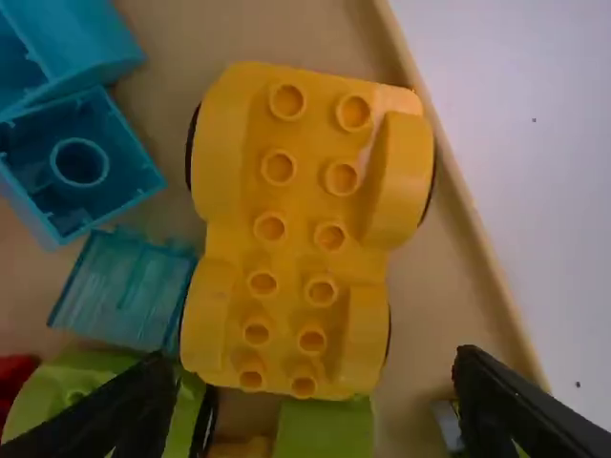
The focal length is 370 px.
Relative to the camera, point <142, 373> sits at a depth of three inches.
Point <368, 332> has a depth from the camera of four inches.
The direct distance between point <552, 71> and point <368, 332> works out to four inches.
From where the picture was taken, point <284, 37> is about four inches away.
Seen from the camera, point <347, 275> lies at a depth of four inches.
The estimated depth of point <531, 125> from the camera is five inches.
